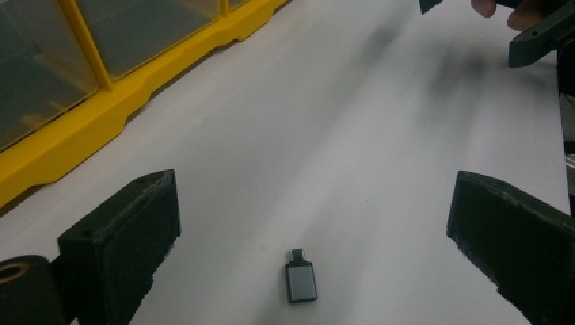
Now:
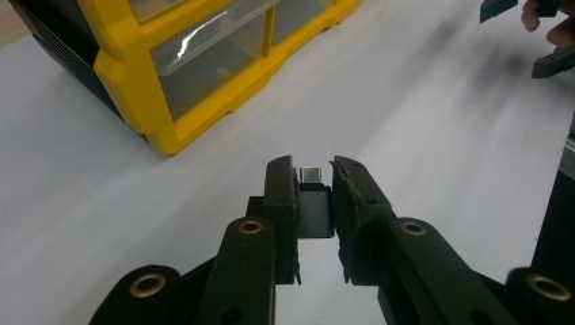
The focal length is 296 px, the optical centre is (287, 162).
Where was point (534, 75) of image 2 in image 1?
[513, 62]
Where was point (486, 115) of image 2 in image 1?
[455, 132]
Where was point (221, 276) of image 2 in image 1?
on the gripper
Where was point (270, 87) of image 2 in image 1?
[131, 134]
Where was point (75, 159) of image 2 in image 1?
out of view
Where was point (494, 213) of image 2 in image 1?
hidden
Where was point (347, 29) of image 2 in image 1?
[255, 45]
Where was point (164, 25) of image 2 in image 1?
out of view
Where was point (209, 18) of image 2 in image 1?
out of view
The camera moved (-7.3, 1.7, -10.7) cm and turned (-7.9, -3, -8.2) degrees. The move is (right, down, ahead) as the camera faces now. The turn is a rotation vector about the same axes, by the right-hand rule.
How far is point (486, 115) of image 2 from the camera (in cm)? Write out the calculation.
Same point in image 1: (455, 132)
Lens distortion: small
Corrected for the turn = (455, 132) rotated by (7.9, 3, 8.2) degrees = (485, 115)
Disparity in x = 485 - 486 = -1 px, too small to triangulate
Estimated depth ~ 33.4 cm
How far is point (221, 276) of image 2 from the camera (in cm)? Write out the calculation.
Same point in image 1: it moves with the camera, so can't triangulate
Estimated depth ~ 5.5 cm
